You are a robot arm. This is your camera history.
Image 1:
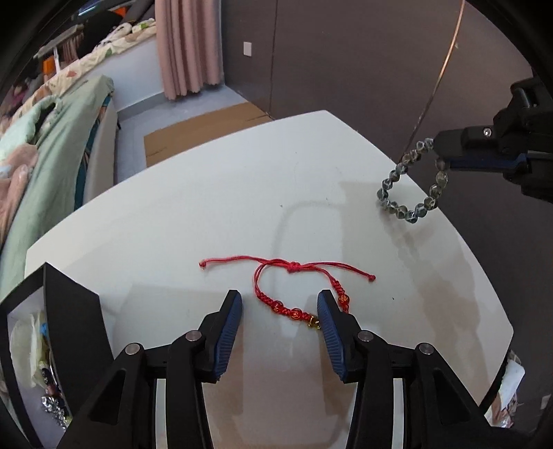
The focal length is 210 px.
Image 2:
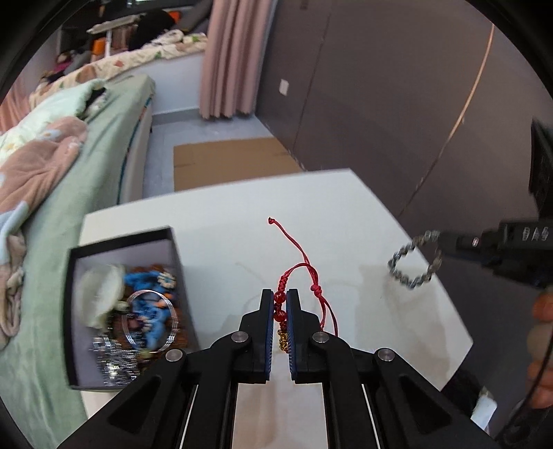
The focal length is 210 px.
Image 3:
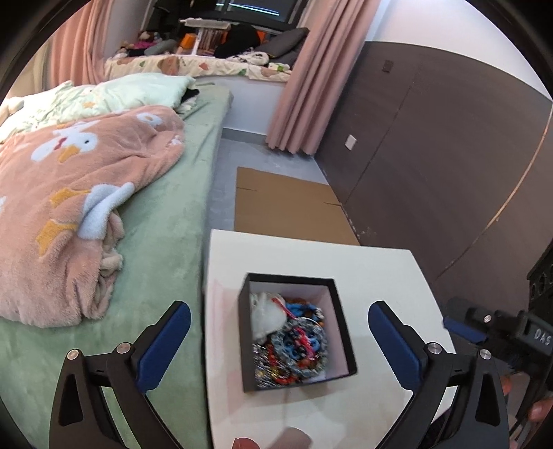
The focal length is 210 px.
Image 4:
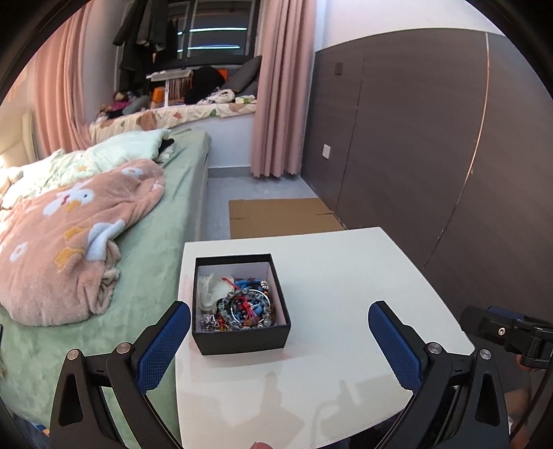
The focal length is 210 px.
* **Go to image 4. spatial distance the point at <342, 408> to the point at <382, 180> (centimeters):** 93.9
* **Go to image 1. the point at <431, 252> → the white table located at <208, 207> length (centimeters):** 18.6
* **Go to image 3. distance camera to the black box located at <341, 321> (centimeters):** 20.8
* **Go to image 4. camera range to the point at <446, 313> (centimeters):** 27.4
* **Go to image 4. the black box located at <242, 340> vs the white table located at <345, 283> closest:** black box
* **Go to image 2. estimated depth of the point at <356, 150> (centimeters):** 74.3
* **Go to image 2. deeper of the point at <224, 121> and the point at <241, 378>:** point at <224, 121>
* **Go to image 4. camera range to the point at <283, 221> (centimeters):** 126.8
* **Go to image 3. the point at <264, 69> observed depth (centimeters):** 116.4
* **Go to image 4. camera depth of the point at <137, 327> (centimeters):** 22.9
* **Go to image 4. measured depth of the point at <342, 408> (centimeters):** 17.5
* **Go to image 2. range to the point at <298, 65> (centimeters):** 86.7
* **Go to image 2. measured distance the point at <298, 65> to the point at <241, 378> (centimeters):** 129.1
